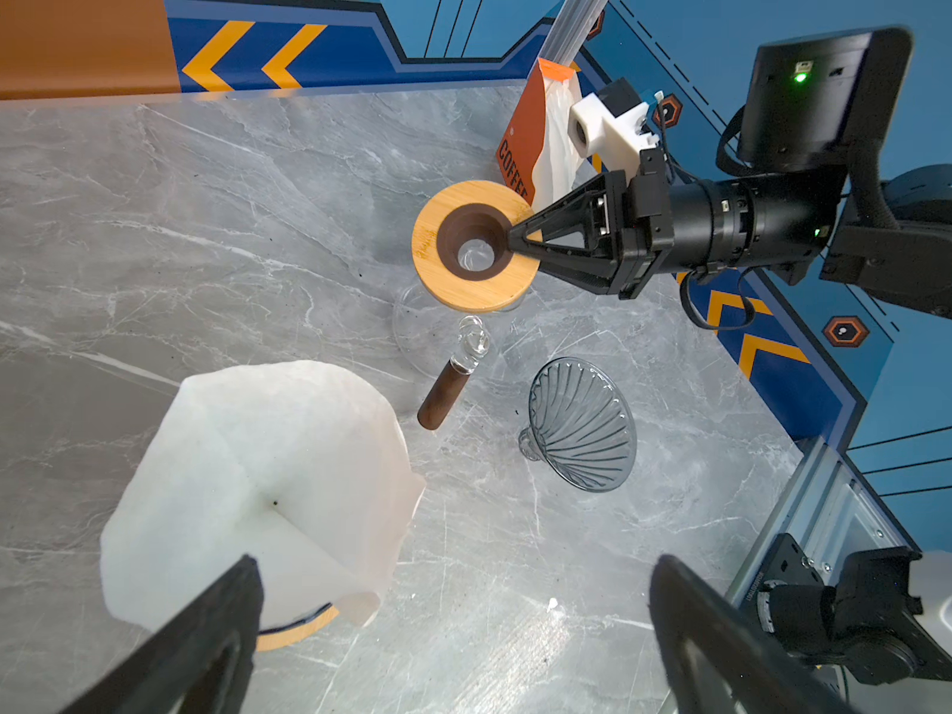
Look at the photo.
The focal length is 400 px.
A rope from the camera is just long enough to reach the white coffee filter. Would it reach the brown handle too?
no
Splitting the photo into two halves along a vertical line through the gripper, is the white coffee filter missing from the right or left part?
right
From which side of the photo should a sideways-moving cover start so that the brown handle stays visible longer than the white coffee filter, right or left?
left
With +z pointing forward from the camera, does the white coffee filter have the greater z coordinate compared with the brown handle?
no
